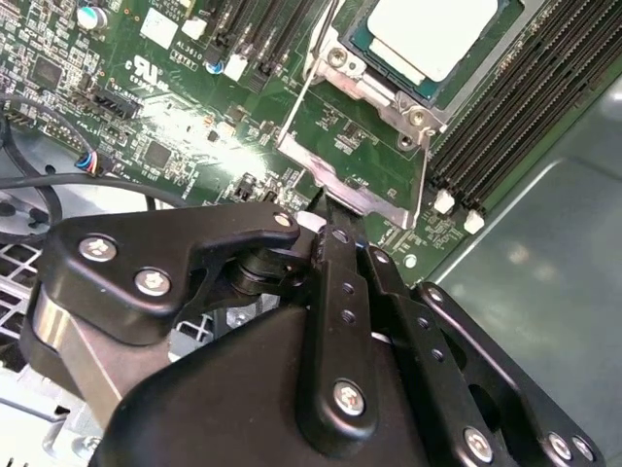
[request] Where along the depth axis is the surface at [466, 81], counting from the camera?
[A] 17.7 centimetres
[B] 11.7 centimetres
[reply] A
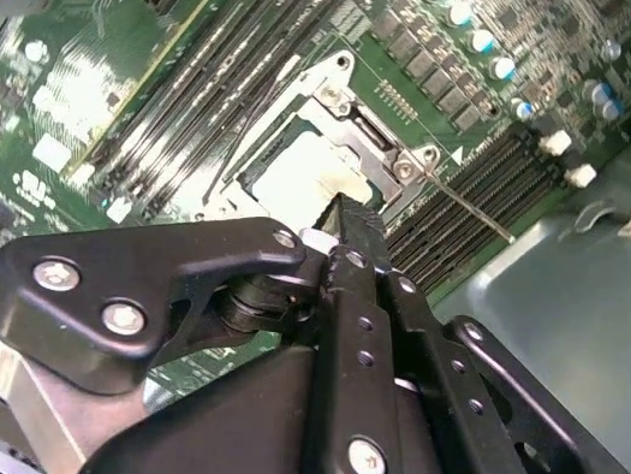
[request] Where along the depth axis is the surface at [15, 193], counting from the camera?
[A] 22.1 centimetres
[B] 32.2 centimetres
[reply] A
